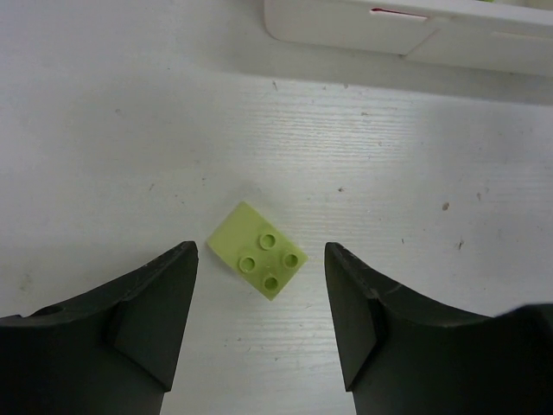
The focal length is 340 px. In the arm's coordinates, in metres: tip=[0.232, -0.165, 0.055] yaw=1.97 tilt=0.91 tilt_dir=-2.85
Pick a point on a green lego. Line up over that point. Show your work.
Green lego: pixel (244, 241)
Where the gripper would land: (260, 244)
Gap right in the image ~ -0.008 m
Gap up in the image ~ 0.001 m
Image right, in the arm's axes = (cos(yaw), sin(yaw)) = (cos(1.97), sin(1.97)) = (-0.389, 0.921)
Image up, in the arm's axes = (-sin(yaw), cos(yaw)) = (-0.921, -0.389)
Move = gap right * image right + gap up * image up = -0.008 * (-0.389, 0.921) + 0.001 * (-0.921, -0.389) = (0.002, -0.008) m
Target = tip + move = (0.232, -0.165) + (0.002, -0.008) = (0.234, -0.173) m
Distance to move = sqrt(0.002**2 + (-0.008)**2) = 0.008 m
Already lined up (within 0.02 m)? 0.008 < 0.02, so yes
